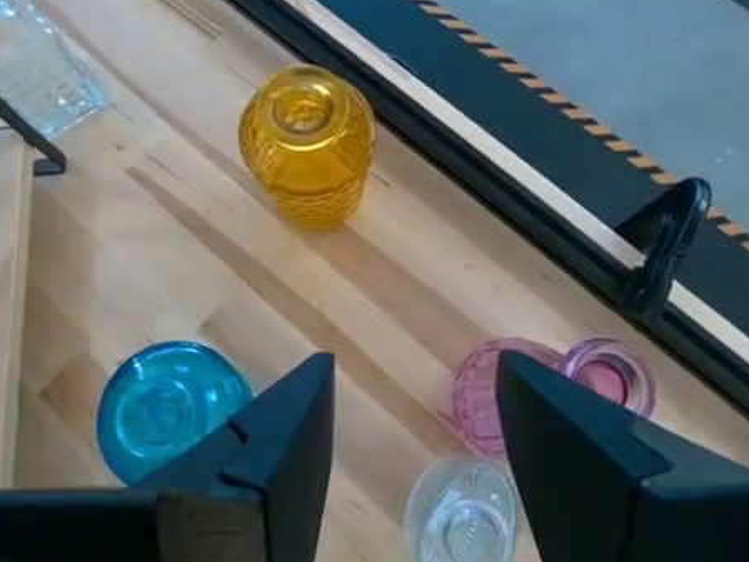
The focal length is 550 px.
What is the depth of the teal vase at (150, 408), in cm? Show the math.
Physical span ≈ 6.5 cm
Endpoints: (99, 443), (225, 359)
Apparent span = √((225 - 99)² + (443 - 359)²) = 151 px
Depth = focal length · physical span / apparent span = 550 · 6.5 / 151 = 23.7 cm
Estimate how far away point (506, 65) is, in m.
1.335
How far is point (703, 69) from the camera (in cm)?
136.9
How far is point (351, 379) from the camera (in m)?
0.332
